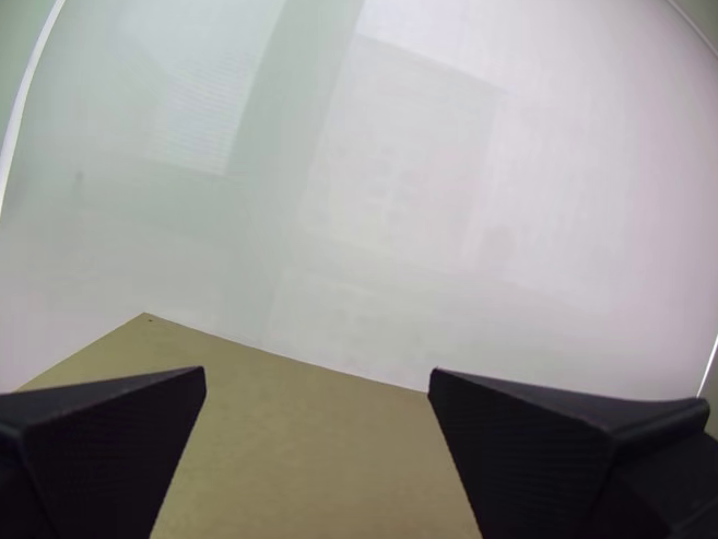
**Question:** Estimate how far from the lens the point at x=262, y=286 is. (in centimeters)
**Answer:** 54.7

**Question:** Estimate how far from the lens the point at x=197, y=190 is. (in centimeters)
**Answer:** 51.6

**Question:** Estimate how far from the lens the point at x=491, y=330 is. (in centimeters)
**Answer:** 60.7

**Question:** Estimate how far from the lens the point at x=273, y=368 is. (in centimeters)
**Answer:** 49.8

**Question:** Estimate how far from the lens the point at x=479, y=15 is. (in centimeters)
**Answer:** 54.0

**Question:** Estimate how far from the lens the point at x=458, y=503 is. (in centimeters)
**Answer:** 30.8

